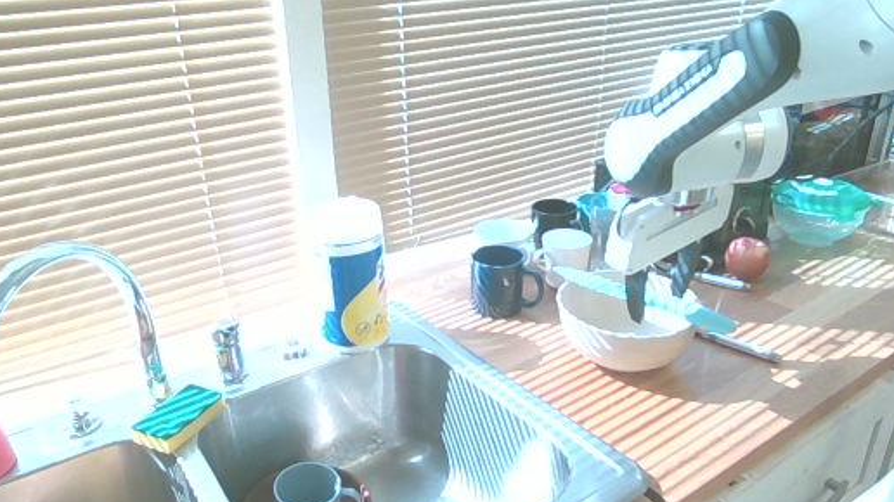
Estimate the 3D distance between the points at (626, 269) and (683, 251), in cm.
14.3
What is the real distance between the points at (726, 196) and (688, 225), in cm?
7.0
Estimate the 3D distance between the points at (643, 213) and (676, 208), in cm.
5.2
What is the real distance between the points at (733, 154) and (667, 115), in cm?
9.9
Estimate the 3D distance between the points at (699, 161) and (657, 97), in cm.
8.2
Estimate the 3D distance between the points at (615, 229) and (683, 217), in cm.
10.8
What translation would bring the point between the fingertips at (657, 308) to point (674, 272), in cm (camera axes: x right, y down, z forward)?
2.6, -4.8, 0.6
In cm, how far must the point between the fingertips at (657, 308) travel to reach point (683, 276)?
5.5
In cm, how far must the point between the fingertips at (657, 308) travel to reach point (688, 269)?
6.6
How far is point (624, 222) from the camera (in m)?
0.781
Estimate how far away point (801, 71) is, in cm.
49.0
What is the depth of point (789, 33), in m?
0.488
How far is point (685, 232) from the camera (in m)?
0.836
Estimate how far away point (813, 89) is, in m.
0.497
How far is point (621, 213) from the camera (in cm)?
77.3
